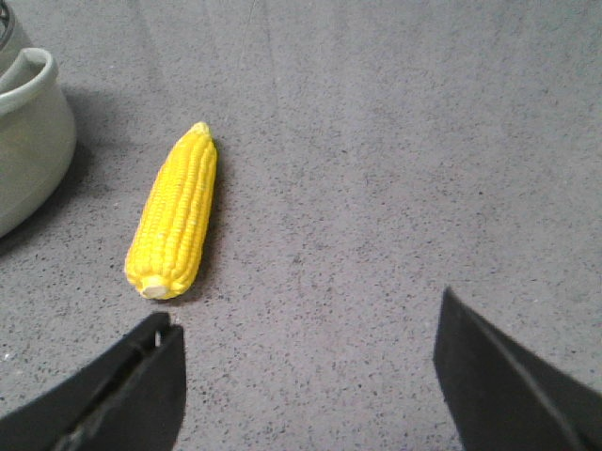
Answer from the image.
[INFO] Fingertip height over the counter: 18.4 cm
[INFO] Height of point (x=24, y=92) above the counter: 12.1 cm
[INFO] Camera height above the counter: 29.3 cm
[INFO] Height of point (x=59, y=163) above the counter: 3.6 cm
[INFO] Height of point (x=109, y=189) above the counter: 0.0 cm
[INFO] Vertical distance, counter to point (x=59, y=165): 3.4 cm
